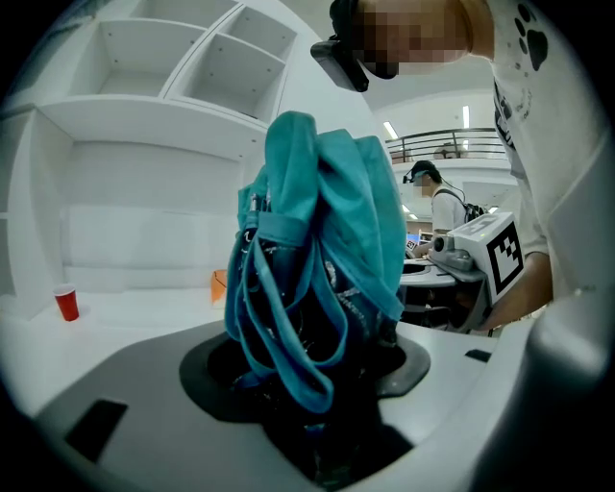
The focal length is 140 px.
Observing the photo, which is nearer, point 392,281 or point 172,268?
point 392,281

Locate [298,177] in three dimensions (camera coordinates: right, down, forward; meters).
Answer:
(-0.004, -0.034, 0.067)

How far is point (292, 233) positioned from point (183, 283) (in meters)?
0.62

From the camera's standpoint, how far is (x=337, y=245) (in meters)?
0.07

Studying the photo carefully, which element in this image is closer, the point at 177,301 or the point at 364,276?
the point at 364,276

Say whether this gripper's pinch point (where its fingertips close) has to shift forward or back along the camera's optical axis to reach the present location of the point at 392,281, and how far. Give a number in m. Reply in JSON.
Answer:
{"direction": "back", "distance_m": 0.037}

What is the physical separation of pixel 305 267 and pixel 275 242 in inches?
0.78

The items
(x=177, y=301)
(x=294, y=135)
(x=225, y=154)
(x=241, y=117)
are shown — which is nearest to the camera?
(x=294, y=135)

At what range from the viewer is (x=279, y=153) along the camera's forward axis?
6.8 cm

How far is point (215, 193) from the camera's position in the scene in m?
0.50

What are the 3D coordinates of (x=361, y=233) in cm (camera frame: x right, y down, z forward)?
(2.7, -0.6, 6.8)

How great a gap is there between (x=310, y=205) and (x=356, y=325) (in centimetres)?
6.6

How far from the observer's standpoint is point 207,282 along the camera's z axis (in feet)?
1.66

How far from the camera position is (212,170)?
47.7 centimetres

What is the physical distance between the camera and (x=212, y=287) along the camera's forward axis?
0.43 m

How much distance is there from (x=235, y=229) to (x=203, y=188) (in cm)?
20.8

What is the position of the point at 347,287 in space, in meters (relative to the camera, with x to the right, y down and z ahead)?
(0.021, 0.021, 0.071)

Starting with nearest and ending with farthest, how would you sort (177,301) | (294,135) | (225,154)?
(294,135), (177,301), (225,154)

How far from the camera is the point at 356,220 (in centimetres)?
6.8

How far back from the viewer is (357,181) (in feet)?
0.22

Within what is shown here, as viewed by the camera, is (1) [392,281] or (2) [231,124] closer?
(1) [392,281]

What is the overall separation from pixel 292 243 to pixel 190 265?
60.0cm

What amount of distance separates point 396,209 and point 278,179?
0.222ft

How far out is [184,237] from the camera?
1.470 ft

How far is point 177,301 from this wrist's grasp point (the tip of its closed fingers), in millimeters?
507

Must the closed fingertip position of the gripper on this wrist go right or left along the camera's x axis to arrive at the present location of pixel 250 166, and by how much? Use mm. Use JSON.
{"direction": "left", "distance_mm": 220}

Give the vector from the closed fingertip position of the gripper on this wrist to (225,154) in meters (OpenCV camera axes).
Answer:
(-0.315, -0.400, 0.342)
